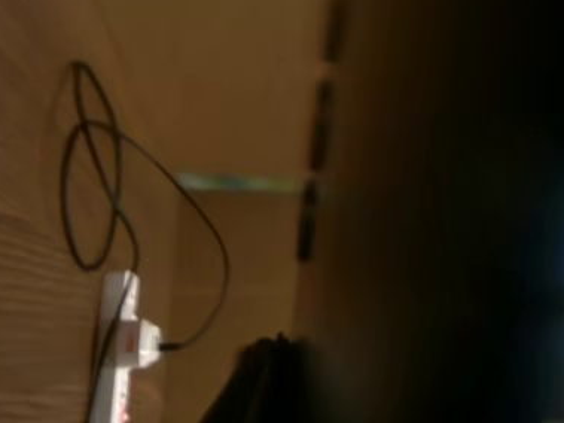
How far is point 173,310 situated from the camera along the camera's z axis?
0.951 meters

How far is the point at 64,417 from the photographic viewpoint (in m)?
0.456

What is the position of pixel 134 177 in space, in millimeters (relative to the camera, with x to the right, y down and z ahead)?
(-200, -46, 675)

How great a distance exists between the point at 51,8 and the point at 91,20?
0.097 m

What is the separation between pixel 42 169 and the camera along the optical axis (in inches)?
15.86

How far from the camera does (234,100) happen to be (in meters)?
0.701

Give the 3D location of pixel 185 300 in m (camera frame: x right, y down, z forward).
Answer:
(-0.185, 0.171, 0.961)

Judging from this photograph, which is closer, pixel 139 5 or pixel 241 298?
pixel 139 5

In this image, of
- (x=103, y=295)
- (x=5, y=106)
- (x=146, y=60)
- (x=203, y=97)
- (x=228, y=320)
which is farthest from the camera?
(x=228, y=320)

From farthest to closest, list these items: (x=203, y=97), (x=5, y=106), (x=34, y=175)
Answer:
1. (x=203, y=97)
2. (x=34, y=175)
3. (x=5, y=106)

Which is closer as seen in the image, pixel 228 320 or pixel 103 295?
pixel 103 295

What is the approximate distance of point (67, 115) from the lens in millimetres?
447

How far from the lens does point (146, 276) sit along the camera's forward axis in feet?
2.462

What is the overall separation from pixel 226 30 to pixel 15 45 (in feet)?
0.844

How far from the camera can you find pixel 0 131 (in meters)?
0.338

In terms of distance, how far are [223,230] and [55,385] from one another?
57.9 centimetres

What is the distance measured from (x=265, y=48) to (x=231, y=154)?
30.5cm

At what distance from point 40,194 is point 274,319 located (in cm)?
63.0

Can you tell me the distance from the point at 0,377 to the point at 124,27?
1.248 ft

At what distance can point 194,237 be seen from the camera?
0.994 meters

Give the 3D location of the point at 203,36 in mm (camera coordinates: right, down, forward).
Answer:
(-91, -205, 566)

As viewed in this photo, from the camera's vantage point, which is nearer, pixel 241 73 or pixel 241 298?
pixel 241 73

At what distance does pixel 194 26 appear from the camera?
549 mm
